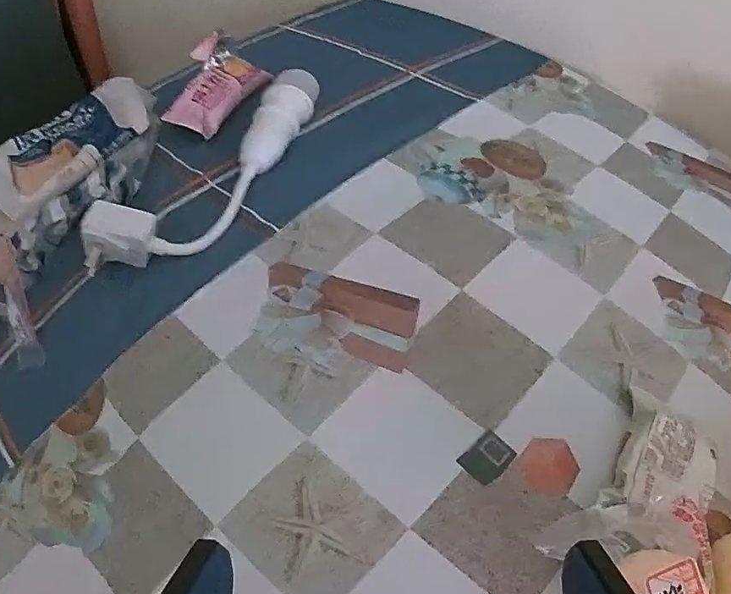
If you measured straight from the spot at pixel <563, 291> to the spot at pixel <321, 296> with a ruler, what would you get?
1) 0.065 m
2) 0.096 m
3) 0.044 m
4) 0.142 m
4
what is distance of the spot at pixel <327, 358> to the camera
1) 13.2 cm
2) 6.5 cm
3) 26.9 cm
3
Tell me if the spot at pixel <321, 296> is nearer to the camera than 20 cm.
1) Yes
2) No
2
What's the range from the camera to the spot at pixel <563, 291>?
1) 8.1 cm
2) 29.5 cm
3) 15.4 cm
2
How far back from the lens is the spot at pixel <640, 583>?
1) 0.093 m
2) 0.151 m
2
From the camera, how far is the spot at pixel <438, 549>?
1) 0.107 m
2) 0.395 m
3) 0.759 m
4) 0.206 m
4
